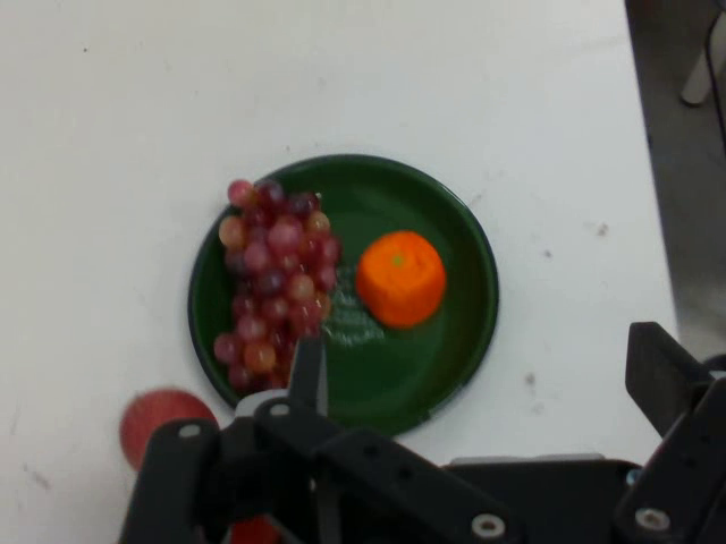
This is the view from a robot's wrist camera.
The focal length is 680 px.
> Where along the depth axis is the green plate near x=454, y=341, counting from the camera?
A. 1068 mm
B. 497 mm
B
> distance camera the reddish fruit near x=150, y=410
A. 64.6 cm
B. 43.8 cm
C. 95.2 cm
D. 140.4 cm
B
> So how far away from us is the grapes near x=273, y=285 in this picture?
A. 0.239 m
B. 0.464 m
B
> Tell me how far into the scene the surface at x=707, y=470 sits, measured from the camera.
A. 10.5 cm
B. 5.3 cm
A
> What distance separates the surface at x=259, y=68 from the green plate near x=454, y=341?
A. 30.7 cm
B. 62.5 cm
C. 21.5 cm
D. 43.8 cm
A
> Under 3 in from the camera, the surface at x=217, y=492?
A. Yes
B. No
B
